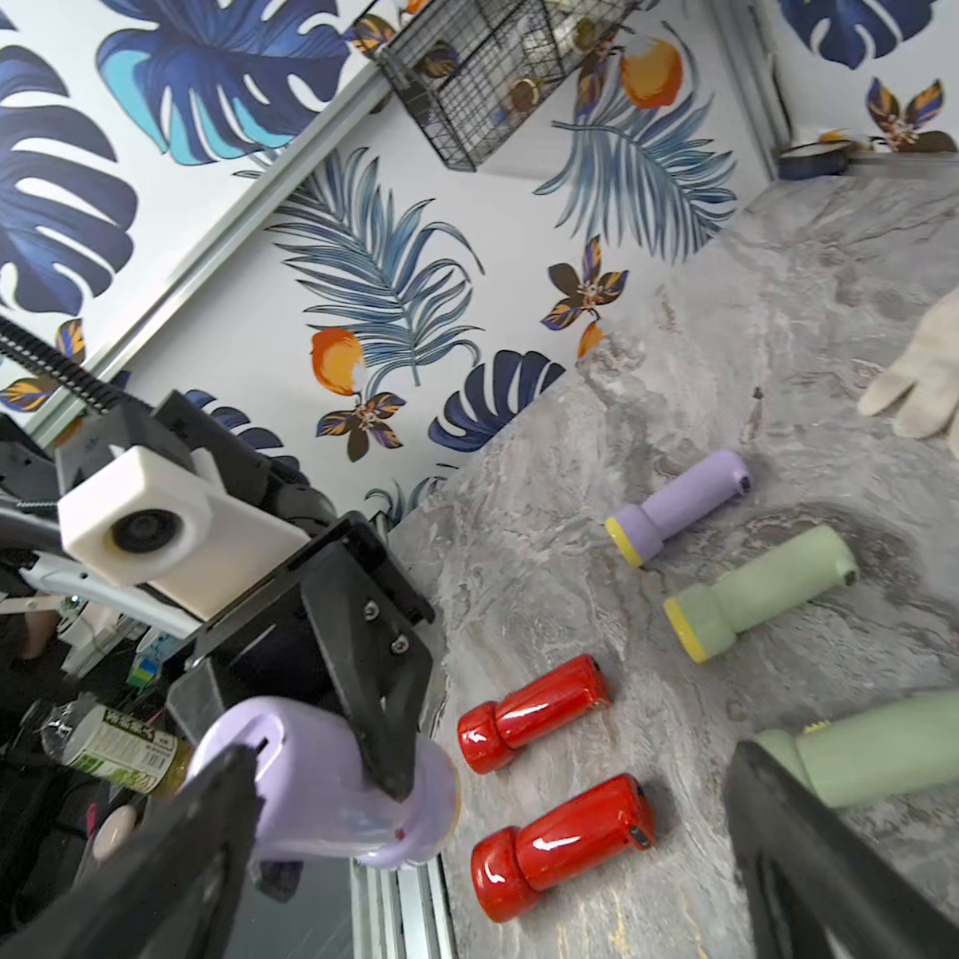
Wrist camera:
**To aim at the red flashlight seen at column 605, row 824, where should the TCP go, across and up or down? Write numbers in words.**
Seven centimetres to the right and twenty-four centimetres down.

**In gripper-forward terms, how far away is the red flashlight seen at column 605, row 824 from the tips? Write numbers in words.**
Fourteen centimetres.

